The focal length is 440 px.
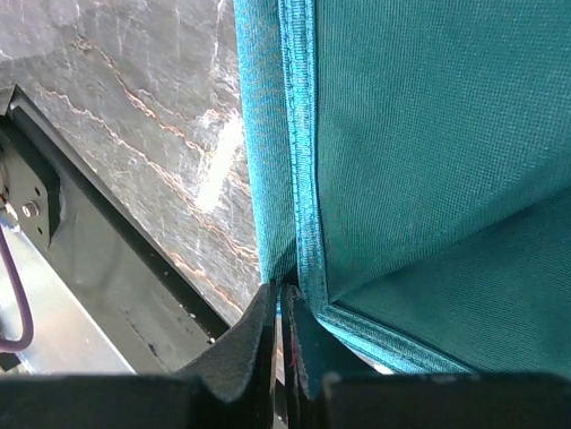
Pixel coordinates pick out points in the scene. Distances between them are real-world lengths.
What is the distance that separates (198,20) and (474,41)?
8.3 cm

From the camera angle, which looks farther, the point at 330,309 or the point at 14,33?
the point at 14,33

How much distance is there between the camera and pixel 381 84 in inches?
4.17

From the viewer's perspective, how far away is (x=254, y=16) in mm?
118

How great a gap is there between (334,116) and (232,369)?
2.76 inches

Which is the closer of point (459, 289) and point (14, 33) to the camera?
point (459, 289)

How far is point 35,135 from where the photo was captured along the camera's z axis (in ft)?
0.838

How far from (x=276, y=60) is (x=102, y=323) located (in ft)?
0.836

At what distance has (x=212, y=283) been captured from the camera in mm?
196

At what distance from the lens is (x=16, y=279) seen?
341 millimetres

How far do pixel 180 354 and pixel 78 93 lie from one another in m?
0.147

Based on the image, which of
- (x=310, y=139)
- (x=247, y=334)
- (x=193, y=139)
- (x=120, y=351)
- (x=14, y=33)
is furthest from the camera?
(x=120, y=351)

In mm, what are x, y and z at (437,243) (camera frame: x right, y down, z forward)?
(39, 8, 113)

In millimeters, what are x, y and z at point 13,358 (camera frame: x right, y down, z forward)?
(-394, 207, 624)

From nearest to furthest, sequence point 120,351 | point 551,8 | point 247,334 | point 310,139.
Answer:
point 551,8, point 247,334, point 310,139, point 120,351

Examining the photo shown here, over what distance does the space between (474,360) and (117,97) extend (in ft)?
0.535

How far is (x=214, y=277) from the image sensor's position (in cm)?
19.2

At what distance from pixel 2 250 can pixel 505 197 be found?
380 mm

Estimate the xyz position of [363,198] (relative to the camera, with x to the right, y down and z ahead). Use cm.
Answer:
(2.1, -0.4, 12.2)

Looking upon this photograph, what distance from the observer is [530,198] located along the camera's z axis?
0.094 metres

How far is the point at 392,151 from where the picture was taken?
11.1 centimetres

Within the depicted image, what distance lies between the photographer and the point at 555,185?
8.9 centimetres

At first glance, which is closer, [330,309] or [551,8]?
[551,8]
